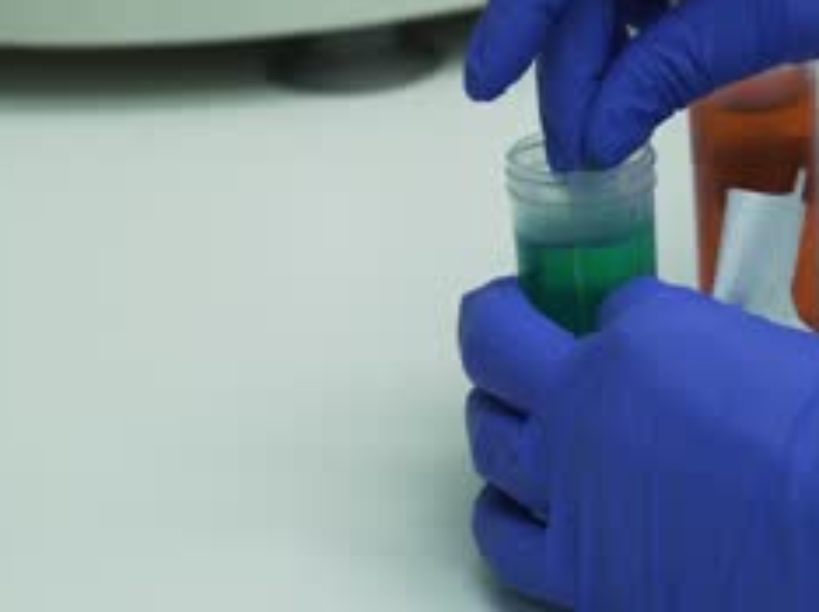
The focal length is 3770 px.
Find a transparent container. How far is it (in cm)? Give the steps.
Location: (761, 162)
Edge pixels: (750, 78), (810, 326)
Apparent size = sqrt((810 - 750)^2 + (326 - 78)^2) = 255 px
Actual size ≈ 7.6 cm
Distance from the camera = focal length * actual size / apparent size = 3770 * 7.6 / 255 = 112.4 cm
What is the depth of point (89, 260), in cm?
120.7
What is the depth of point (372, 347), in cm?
113.9
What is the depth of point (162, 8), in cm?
127.7
